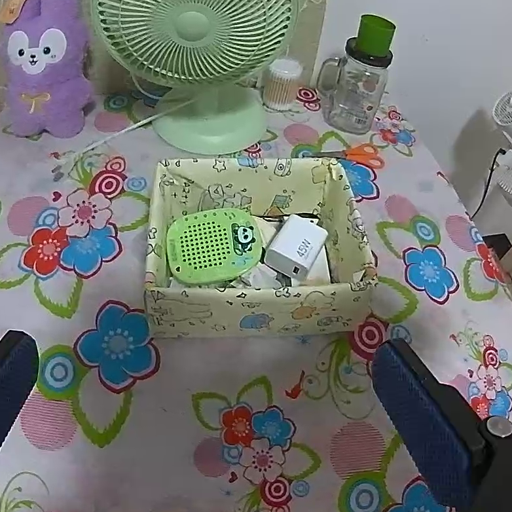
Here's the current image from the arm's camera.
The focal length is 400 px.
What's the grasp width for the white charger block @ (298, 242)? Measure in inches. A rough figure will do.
2
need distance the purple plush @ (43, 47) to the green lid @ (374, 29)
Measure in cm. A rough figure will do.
46
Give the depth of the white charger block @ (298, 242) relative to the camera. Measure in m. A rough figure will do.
0.40
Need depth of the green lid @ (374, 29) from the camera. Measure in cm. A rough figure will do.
48
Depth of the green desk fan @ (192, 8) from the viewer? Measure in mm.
356
